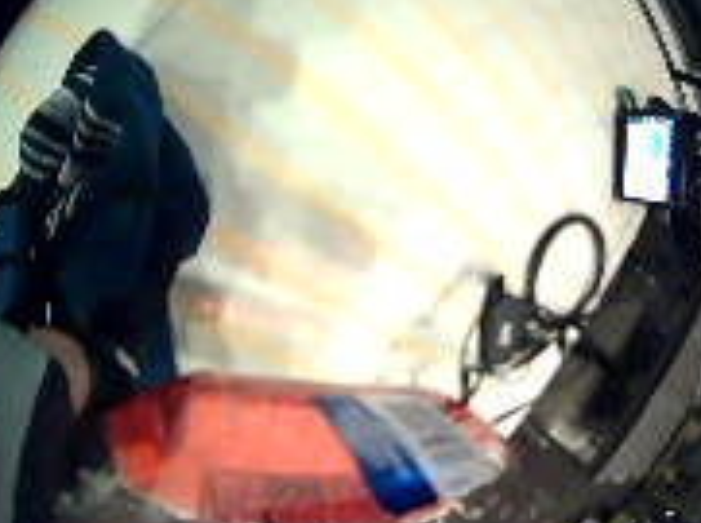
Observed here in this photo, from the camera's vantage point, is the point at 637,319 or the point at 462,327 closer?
the point at 462,327

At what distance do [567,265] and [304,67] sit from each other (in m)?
0.36

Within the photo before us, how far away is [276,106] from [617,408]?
1.65 metres

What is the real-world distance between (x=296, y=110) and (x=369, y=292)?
0.16 m

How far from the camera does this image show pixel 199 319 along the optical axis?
232 millimetres

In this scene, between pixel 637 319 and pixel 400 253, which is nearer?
pixel 400 253

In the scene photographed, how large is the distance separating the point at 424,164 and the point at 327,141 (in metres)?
0.08

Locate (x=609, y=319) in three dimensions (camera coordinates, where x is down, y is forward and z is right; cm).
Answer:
(23.2, 105.4, 124.0)

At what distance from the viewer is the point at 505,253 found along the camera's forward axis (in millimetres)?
286

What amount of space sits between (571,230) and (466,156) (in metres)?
0.18

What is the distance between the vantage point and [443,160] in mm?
248

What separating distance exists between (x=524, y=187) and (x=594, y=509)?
2044 mm

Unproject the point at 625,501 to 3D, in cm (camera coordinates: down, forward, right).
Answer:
(142.9, 88.6, 169.3)

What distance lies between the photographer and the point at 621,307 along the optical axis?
1.04 metres

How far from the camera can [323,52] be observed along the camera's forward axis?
0.21 m

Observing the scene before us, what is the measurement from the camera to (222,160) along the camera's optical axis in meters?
0.21

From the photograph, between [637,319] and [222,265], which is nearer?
[222,265]

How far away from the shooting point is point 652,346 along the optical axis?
866mm

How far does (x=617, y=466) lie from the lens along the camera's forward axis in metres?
0.58

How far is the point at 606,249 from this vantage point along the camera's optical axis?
0.33m

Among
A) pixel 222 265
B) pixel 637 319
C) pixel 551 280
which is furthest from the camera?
pixel 637 319

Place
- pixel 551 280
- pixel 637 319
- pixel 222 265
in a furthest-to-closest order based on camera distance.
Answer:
pixel 637 319
pixel 551 280
pixel 222 265

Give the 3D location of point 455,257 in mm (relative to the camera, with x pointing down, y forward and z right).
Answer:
(-6, 272, 99)
